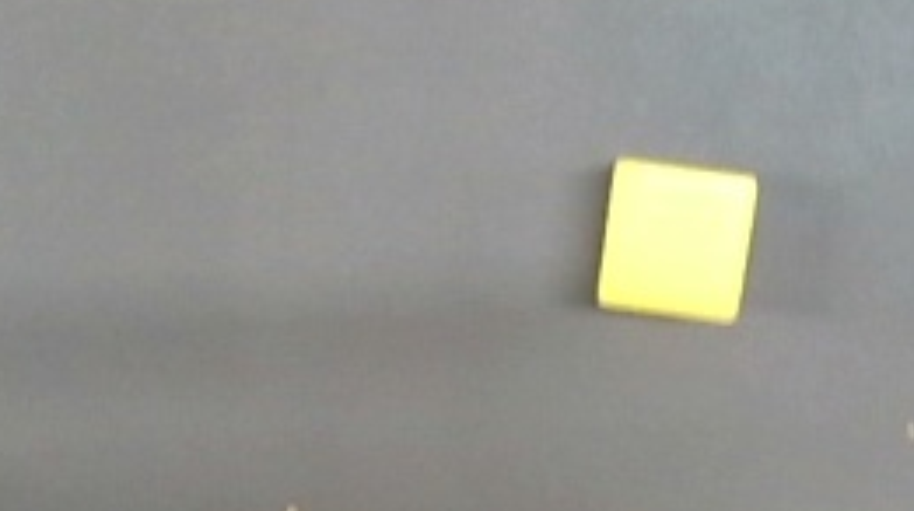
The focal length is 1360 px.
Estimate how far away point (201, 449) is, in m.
0.546
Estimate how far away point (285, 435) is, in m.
0.542
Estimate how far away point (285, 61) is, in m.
0.511
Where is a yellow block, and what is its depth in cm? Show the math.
Pixel: (677, 239)
Edge pixels: (667, 315), (686, 166)
Apparent size = sqrt((686 - 667)^2 + (315 - 166)^2) = 150 px
Actual size ≈ 5.2 cm
Depth = focal length * actual size / apparent size = 1360 * 5.2 / 150 = 47.1 cm
